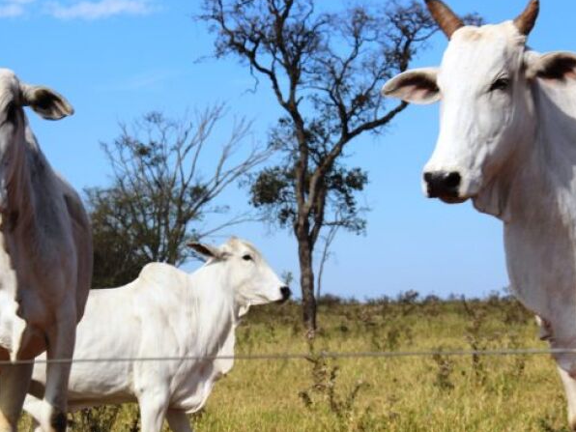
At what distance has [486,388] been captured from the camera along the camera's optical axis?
10.1m

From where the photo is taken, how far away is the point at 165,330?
26.2ft

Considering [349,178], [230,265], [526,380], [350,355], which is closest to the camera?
[350,355]

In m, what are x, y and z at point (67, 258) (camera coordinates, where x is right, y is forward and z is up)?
(-0.93, 5.31, -0.18)

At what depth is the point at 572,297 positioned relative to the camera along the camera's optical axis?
4.65 meters

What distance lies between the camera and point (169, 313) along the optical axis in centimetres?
808

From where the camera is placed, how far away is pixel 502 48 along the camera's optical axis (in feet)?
14.9

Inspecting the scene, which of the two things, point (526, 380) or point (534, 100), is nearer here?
point (534, 100)

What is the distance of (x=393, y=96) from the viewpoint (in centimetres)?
495

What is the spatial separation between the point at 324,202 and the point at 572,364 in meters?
19.3

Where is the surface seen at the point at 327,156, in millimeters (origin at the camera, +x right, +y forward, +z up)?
(728, 23634, 1115)

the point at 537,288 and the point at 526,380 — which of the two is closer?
the point at 537,288

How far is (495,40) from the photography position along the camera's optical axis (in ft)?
15.0

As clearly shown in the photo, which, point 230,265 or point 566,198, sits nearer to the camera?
point 566,198

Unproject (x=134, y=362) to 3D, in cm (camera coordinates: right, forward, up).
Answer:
(-91, 752, -88)

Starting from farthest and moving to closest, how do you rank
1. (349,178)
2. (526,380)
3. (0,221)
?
1. (349,178)
2. (526,380)
3. (0,221)

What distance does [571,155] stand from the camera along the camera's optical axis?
4726 millimetres

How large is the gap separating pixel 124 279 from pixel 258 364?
38.7 feet

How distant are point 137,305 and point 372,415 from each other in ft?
6.32

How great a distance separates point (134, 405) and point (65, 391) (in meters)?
5.95

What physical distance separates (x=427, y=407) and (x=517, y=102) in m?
4.86

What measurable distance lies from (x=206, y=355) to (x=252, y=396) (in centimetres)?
253

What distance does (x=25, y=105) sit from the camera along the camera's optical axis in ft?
17.1
